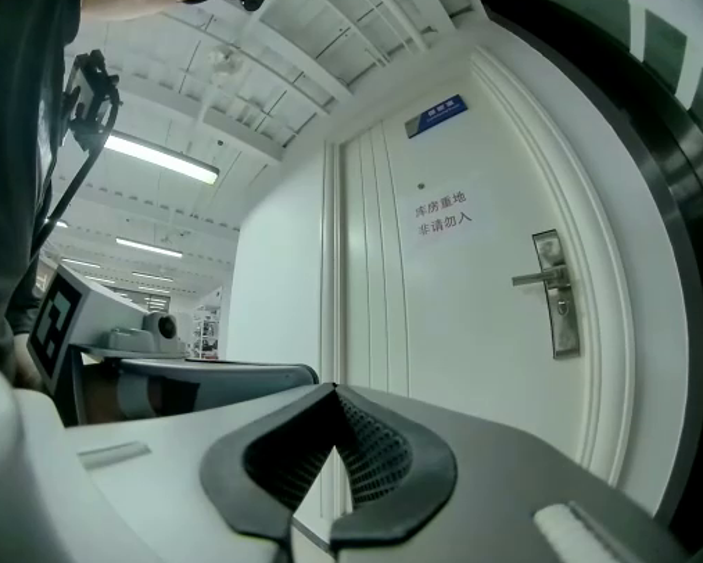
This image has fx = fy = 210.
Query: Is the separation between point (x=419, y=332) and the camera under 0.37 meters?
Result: no
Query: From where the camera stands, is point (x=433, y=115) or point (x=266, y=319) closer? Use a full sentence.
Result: When point (x=433, y=115) and point (x=266, y=319) are compared by distance to the camera, the closer is point (x=433, y=115).
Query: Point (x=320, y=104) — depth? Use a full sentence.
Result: Seen from the camera, point (x=320, y=104) lies at a depth of 1.30 meters.
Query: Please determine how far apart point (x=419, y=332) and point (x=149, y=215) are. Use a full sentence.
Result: As the crow flies, point (x=419, y=332) to point (x=149, y=215) is 3.56 meters.
